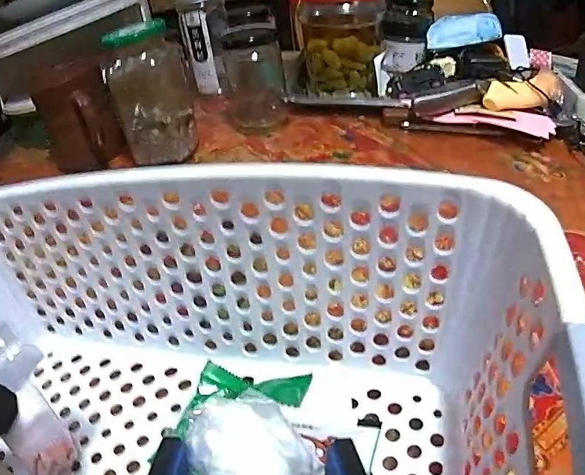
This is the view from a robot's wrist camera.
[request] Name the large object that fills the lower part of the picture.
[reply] It is a white plastic basket with round holes.
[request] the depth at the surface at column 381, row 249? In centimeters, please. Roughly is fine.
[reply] 19
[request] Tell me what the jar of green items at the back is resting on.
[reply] It is resting on a tray on the table.
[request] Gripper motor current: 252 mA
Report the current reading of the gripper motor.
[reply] The gripper motor current is 252 mA.
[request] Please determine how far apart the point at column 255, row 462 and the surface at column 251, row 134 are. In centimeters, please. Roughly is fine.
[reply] 42
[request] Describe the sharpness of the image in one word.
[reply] Blurry
